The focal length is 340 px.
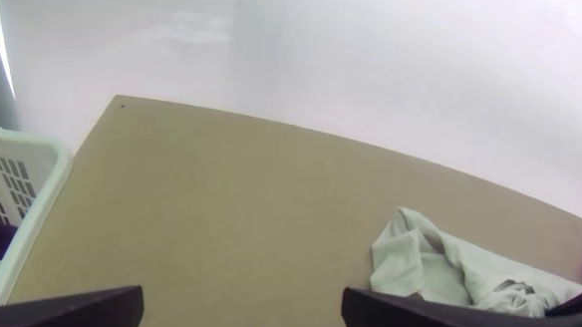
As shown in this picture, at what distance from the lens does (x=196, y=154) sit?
1.378ft

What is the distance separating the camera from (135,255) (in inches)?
12.02

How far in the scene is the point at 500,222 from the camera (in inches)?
18.59

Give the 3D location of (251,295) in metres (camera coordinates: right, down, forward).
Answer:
(-0.036, 0.125, 0.308)

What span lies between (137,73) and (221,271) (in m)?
0.433

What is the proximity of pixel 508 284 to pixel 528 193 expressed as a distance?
0.381 metres

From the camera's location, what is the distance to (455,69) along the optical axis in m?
0.521

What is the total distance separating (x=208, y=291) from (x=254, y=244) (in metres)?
0.071

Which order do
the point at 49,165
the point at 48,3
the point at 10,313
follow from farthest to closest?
the point at 48,3, the point at 49,165, the point at 10,313

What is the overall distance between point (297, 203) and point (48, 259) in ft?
0.933

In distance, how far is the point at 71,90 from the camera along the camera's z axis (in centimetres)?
60.2

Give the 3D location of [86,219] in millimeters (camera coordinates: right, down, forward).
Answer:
(-219, 56, 318)

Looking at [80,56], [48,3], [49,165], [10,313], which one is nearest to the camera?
[10,313]

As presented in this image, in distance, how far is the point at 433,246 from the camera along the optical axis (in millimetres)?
403

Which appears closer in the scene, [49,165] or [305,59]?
[49,165]

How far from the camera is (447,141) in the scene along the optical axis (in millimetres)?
616

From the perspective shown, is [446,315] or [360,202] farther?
[360,202]

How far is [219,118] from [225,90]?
0.136 meters

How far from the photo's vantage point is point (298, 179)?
427mm

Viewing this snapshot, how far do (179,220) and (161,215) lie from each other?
21 millimetres

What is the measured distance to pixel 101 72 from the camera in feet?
1.878

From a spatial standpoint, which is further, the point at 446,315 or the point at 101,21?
the point at 101,21

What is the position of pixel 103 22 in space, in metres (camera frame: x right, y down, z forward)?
(-0.314, -0.260, 0.502)
